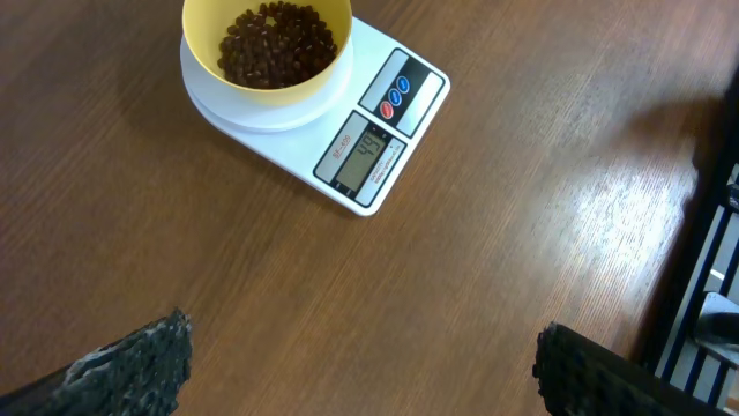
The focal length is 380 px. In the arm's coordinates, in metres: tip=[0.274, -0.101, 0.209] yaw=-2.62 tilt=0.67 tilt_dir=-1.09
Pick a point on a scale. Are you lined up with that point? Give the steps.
Scale: pixel (370, 156)
Going straight down, the gripper lands at: (359, 307)
Offset right in the image ~ 0.006 m
Offset up in the image ~ 0.126 m
Image right, in the arm's axes = (cos(yaw), sin(yaw)) = (cos(-2.62), sin(-2.62)) = (-0.867, -0.498)
Image up, in the arm's axes = (-sin(yaw), cos(yaw)) = (0.498, -0.867)
Move = offset right * image right + offset up * image up = 0.006 * (-0.867, -0.498) + 0.126 * (0.498, -0.867) = (0.058, -0.112) m
Goal = tip + move = (0.274, -0.101) + (0.058, -0.112) = (0.332, -0.213) m
Distance to move = sqrt(0.058**2 + (-0.112)**2) = 0.126 m
Lined up (within 0.02 m)? 0.126 >= 0.02, so no
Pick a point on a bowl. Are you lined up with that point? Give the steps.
Bowl: pixel (203, 42)
Going straight down, the gripper lands at: (359, 307)
Offset right in the image ~ -0.120 m
Offset up in the image ~ 0.192 m
Image right, in the arm's axes = (cos(yaw), sin(yaw)) = (cos(-2.62), sin(-2.62)) = (-0.867, -0.498)
Image up, in the arm's axes = (-sin(yaw), cos(yaw)) = (0.498, -0.867)
Move = offset right * image right + offset up * image up = -0.120 * (-0.867, -0.498) + 0.192 * (0.498, -0.867) = (0.200, -0.107) m
Goal = tip + move = (0.274, -0.101) + (0.200, -0.107) = (0.474, -0.208) m
Distance to move = sqrt(0.200**2 + (-0.107)**2) = 0.227 m
Lined up (within 0.02 m)? 0.227 >= 0.02, so no
